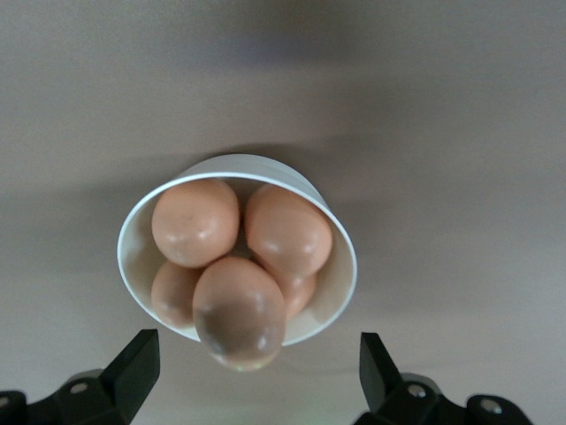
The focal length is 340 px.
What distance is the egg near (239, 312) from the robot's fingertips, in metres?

0.025 metres, roughly.

